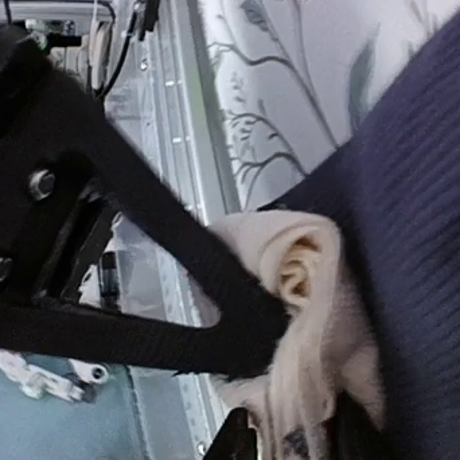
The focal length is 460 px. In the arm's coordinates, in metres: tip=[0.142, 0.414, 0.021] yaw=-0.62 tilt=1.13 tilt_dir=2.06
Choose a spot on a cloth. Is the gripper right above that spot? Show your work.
Cloth: at (326, 357)
Where the gripper would land: (297, 423)
Gap right in the picture ≈ 0.007 m
Gap up in the picture ≈ 0.019 m
Picture right, in the arm's axes = (cos(yaw), sin(yaw)) = (cos(-0.62), sin(-0.62)) = (0.814, -0.581)
Picture up, in the arm's axes = (-sin(yaw), cos(yaw)) = (0.581, 0.814)
Move = gap right × picture right + gap up × picture up = 0.007 × (0.814, -0.581) + 0.019 × (0.581, 0.814) = (0.017, 0.011) m
Target = tip + move = (0.142, 0.414) + (0.017, 0.011) = (0.159, 0.425) m
Length of the move = √(0.017² + 0.011²) = 0.02025 m
Lined up (within 0.02 m)? 0.02025 ≥ 0.02, so no
